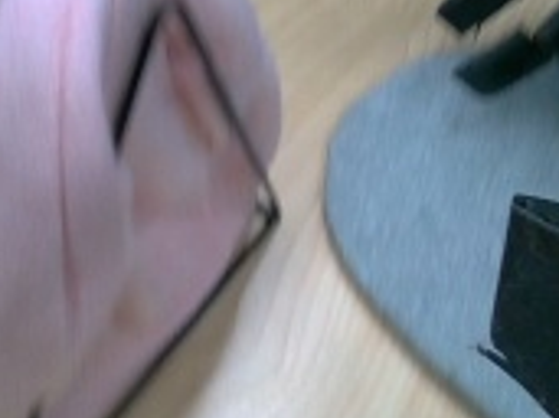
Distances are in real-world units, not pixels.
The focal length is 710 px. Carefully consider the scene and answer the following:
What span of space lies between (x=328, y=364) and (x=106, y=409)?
0.301ft

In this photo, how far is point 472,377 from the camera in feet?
0.98

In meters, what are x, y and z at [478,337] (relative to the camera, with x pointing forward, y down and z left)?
(0.311, 0.053, -0.079)

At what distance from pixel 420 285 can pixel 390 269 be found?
0.045 ft

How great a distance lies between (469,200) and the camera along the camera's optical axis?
35.9 cm

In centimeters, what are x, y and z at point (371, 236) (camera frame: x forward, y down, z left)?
(33.3, 1.2, -3.9)

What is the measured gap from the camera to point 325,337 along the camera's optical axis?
30.5cm

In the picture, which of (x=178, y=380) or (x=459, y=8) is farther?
(x=459, y=8)

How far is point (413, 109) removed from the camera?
391 mm

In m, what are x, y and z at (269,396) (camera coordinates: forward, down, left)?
(0.285, 0.074, 0.005)

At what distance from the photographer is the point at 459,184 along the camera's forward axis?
1.193 ft

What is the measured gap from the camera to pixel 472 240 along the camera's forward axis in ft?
1.13

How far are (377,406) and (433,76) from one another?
0.20m

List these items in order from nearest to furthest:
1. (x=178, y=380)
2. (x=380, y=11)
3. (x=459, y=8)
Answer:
1. (x=178, y=380)
2. (x=459, y=8)
3. (x=380, y=11)

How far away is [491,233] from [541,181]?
44 mm

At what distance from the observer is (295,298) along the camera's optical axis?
31.4 cm

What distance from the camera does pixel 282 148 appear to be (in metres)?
0.37

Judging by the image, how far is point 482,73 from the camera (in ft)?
1.30

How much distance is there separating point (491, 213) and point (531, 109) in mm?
79

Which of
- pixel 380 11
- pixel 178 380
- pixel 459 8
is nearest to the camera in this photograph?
pixel 178 380

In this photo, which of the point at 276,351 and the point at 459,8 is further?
the point at 459,8

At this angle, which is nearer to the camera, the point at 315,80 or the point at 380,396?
the point at 380,396
